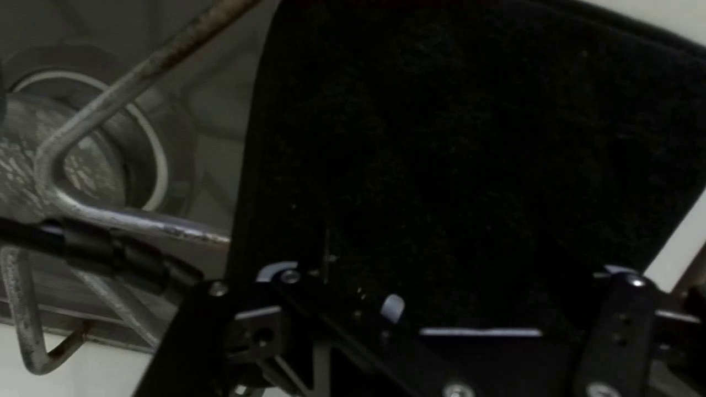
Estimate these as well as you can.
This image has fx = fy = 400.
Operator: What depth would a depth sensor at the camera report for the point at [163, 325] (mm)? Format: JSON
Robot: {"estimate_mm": 178}
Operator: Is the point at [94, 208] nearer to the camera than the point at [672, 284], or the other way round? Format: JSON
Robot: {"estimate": "point at [94, 208]"}
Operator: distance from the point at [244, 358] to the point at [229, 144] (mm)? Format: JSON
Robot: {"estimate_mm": 106}
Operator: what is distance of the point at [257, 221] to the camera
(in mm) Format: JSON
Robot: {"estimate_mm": 165}
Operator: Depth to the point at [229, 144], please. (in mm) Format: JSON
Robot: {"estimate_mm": 187}
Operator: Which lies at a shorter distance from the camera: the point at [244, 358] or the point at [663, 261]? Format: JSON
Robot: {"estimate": "point at [244, 358]"}
